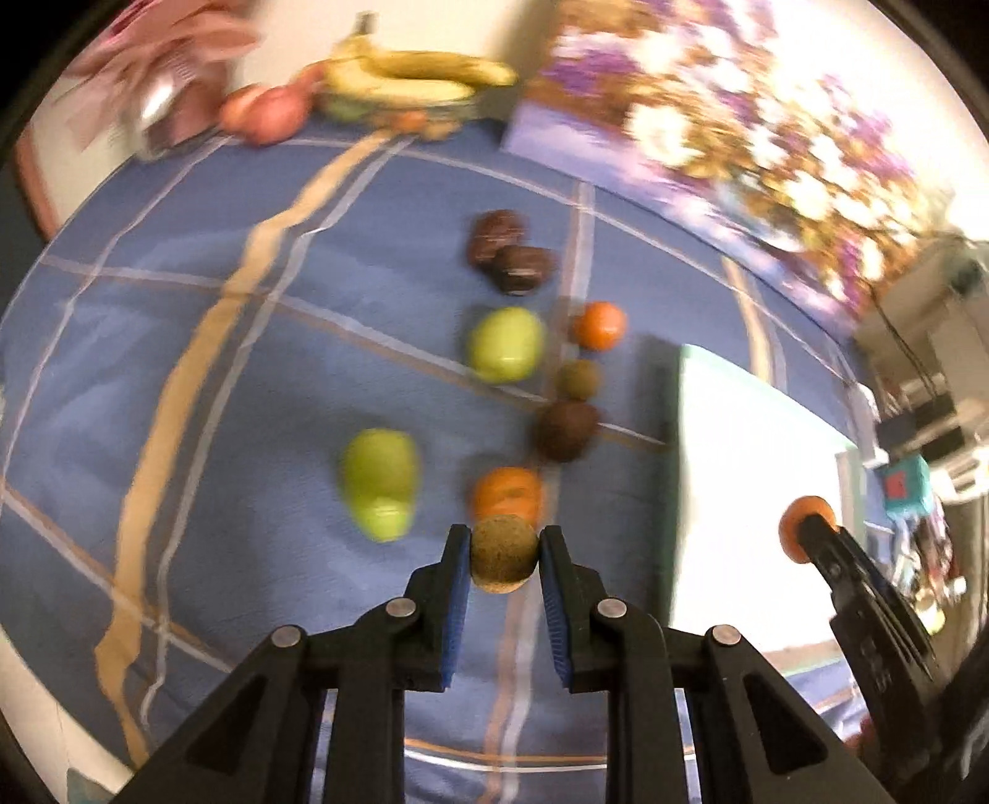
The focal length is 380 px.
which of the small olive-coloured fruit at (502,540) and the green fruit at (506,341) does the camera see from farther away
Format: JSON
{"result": "green fruit"}

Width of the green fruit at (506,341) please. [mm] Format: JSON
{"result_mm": 42}

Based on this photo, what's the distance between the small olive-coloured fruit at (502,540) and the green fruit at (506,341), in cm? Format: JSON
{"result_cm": 12.3}

